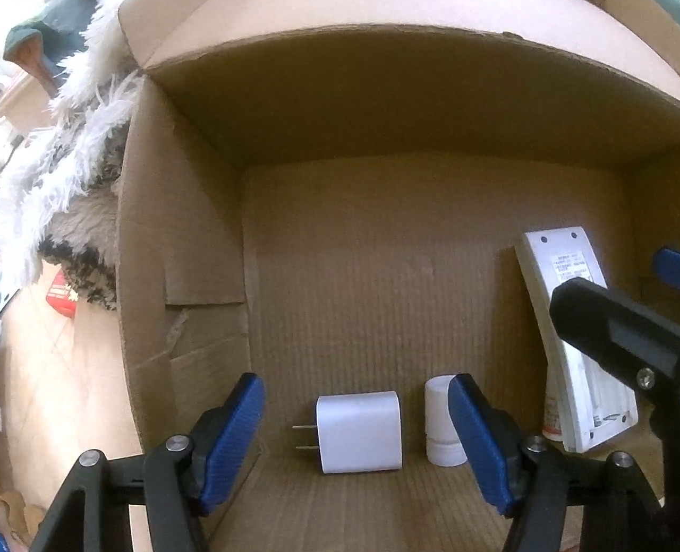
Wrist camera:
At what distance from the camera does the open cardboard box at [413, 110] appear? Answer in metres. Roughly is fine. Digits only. 0.13
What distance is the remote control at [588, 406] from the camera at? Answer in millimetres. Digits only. 116
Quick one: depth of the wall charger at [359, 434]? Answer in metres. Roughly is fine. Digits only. 0.15
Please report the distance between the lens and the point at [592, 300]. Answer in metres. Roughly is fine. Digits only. 0.07
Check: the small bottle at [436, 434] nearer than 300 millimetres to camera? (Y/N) Y
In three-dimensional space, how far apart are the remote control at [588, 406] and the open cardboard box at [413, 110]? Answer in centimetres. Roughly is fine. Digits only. 16
